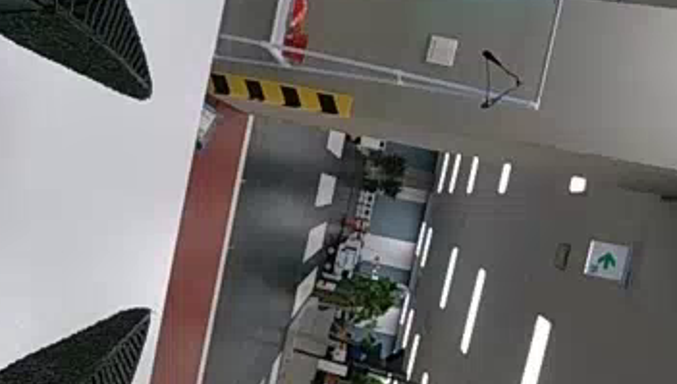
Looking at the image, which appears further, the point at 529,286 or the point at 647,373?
the point at 529,286

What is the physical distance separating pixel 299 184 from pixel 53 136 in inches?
198.03

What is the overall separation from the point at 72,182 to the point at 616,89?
2.15m

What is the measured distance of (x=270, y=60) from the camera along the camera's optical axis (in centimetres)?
203.9

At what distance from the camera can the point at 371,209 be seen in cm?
1407.8

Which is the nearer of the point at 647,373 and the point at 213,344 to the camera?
the point at 647,373

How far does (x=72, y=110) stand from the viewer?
31.2cm

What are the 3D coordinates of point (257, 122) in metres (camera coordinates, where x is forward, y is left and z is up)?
(3.333, 0.651, 0.555)

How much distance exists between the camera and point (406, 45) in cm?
200.2

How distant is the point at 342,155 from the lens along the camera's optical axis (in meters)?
8.68

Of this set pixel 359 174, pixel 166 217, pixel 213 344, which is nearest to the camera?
pixel 166 217

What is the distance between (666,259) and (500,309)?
9.648 ft

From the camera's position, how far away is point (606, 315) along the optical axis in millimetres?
2929

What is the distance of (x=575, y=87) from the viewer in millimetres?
1898

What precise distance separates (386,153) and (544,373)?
10.63m

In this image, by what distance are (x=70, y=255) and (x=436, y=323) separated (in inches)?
374.01

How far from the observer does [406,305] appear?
12.59m

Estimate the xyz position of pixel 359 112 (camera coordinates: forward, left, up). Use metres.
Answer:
(2.031, -0.099, 0.380)

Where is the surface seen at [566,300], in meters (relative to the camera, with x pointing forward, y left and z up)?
(3.586, -1.917, -0.915)

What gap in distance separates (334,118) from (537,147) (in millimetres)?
994

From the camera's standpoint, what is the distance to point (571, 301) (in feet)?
11.32

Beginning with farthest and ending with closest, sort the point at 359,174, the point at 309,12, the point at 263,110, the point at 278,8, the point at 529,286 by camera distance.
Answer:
the point at 359,174 → the point at 529,286 → the point at 263,110 → the point at 309,12 → the point at 278,8

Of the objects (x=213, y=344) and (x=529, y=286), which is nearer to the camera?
(x=213, y=344)
